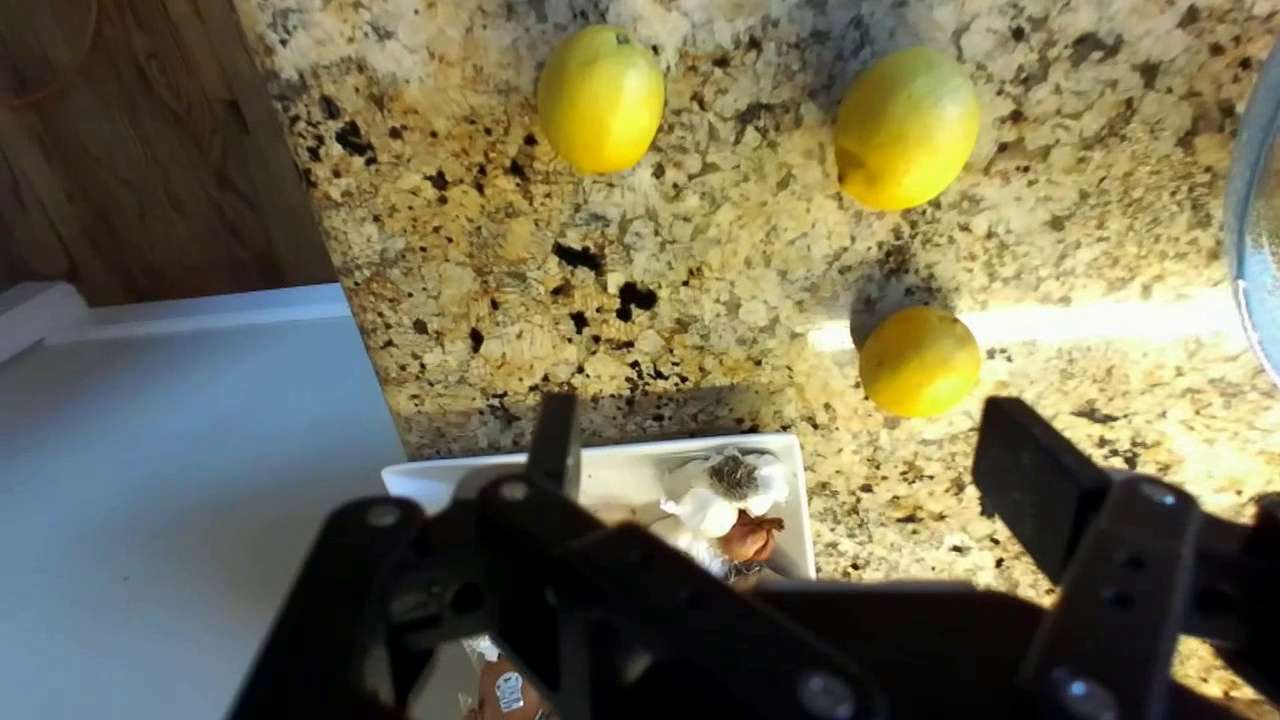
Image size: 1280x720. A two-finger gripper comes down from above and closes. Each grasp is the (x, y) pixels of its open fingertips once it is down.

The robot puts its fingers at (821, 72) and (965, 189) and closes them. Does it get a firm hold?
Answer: Yes

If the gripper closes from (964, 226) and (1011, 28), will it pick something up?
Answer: No

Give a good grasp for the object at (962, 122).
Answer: [[817, 189], [991, 59]]

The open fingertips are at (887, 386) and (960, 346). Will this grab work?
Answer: No

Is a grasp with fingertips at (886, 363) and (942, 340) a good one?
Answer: No

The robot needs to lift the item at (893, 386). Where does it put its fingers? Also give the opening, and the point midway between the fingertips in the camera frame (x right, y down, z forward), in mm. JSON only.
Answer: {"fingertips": [[836, 384], [999, 322]], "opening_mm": 89, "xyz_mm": [146, -4, 397]}

